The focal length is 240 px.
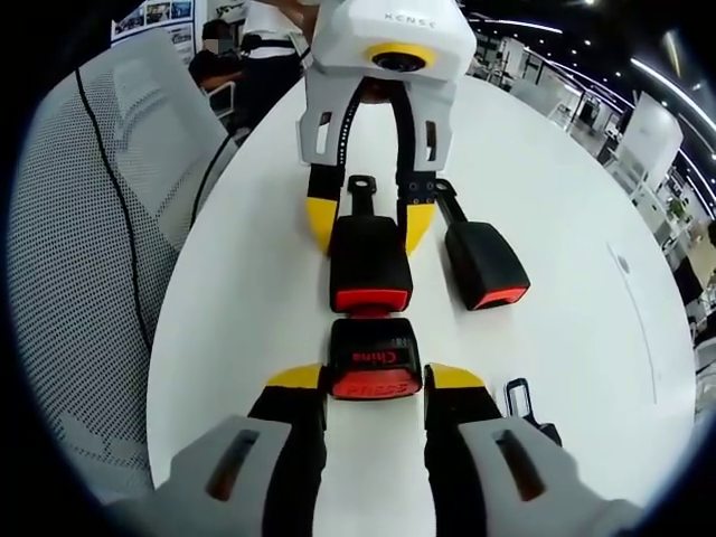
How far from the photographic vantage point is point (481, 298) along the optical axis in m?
0.15

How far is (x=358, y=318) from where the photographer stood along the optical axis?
14.0cm

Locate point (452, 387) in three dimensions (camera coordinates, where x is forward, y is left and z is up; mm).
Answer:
(84, -35, -50)

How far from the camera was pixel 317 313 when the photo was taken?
156 mm

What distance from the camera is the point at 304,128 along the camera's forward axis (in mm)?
126

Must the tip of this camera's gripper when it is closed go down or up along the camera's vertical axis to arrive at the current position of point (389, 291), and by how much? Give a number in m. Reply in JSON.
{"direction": "up", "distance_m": 0.047}

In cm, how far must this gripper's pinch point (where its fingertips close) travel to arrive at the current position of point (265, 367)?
6.8

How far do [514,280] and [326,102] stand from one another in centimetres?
17.6

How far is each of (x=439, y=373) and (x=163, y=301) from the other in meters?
0.21

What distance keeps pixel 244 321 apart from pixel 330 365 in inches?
2.90

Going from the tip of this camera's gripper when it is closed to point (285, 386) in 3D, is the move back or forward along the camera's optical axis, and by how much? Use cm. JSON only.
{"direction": "back", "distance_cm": 4.2}

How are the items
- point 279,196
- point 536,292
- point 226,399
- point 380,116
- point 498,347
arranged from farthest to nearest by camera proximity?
point 380,116
point 279,196
point 536,292
point 498,347
point 226,399

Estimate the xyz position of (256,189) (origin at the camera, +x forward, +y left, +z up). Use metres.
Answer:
(0.229, 0.119, 0.083)

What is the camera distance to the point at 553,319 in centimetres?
16.7

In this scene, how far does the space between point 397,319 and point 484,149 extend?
0.37 m

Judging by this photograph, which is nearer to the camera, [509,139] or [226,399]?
[226,399]

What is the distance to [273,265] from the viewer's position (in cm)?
17.5

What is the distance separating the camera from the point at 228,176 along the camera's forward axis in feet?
0.80

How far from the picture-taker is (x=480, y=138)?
37.2 cm

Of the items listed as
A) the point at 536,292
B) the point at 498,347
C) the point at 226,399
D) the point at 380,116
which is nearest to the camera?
the point at 226,399

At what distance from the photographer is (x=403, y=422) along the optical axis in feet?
0.39

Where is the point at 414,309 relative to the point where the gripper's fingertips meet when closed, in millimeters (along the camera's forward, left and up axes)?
(39, -30, 31)

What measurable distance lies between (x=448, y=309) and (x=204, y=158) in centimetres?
34.1

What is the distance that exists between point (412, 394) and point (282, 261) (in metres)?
0.13

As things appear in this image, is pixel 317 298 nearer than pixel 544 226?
Yes

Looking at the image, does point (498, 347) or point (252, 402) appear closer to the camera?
point (252, 402)

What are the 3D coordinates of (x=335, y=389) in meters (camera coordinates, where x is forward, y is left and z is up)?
(0.110, 0.016, -0.064)
